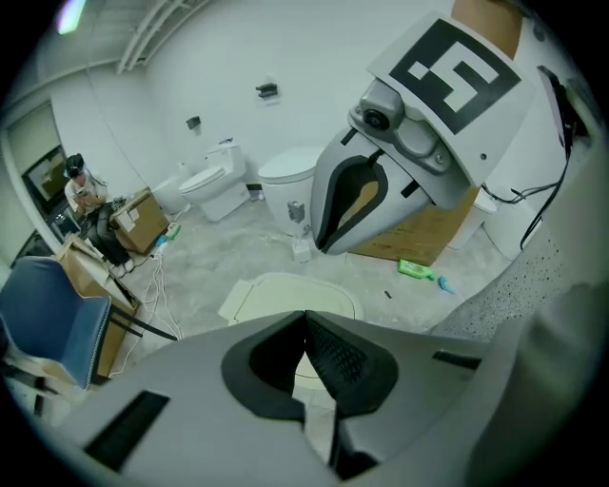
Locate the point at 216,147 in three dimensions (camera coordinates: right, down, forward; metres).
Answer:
(-0.964, -1.034, 1.299)

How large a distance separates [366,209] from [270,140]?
66.55 inches

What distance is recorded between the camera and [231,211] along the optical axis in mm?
1518

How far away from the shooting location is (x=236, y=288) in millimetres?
344

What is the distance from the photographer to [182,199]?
1.699 m

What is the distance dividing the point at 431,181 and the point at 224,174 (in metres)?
1.603

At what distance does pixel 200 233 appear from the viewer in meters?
1.275

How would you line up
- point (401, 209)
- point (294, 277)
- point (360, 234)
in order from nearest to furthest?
point (401, 209), point (360, 234), point (294, 277)

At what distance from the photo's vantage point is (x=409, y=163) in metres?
0.082

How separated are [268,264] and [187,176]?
2.000m

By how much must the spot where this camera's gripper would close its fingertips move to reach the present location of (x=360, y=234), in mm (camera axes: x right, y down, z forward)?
(40, -59, 7)

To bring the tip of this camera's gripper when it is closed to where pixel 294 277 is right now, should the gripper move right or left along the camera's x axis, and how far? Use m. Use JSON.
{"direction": "left", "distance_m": 0.030}

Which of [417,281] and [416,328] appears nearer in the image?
[416,328]

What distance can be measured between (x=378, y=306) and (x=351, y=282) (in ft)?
0.633

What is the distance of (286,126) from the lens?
122.2 centimetres

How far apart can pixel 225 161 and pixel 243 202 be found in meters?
0.511

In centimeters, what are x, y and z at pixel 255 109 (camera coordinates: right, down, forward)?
(-49.6, -135.9, 114.9)

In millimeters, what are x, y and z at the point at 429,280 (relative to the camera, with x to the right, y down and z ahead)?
(766, 239, 698)

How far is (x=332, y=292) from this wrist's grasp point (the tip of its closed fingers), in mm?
226

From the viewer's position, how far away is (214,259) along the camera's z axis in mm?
1004

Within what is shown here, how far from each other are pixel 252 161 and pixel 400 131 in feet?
6.247

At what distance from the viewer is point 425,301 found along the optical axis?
0.619 meters

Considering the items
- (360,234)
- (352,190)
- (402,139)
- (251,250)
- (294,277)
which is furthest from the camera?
(251,250)

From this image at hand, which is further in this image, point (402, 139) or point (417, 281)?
point (417, 281)

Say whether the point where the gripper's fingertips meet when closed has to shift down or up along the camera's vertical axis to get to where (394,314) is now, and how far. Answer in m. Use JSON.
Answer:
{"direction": "down", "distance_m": 0.318}

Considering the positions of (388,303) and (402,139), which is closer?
(402,139)

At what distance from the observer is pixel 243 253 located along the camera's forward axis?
1.030m
